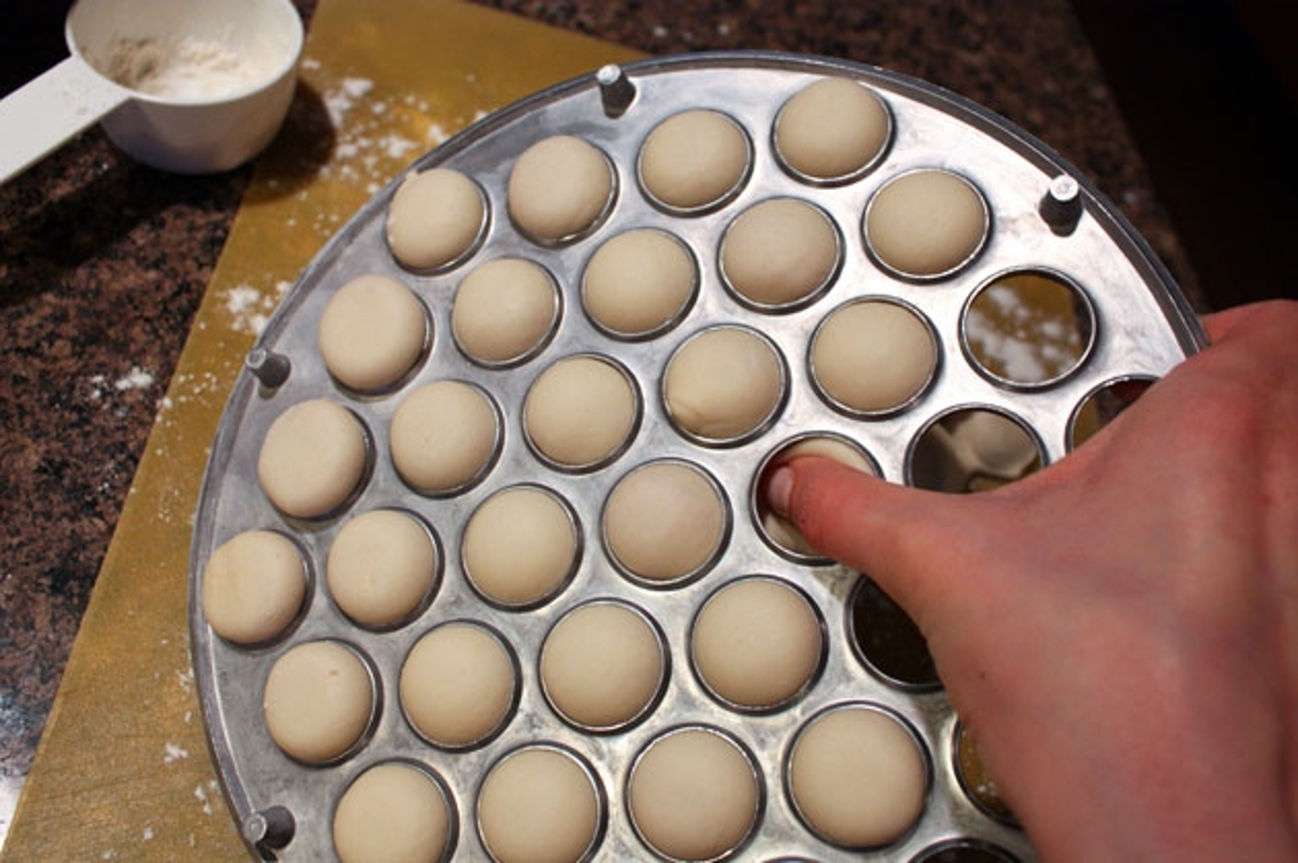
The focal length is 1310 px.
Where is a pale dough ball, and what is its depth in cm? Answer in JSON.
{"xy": [858, 777], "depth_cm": 23.4}
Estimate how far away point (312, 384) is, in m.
0.28
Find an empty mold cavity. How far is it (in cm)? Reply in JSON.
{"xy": [973, 452], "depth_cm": 29.3}
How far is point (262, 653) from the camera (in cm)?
26.4
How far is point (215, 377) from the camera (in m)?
0.30
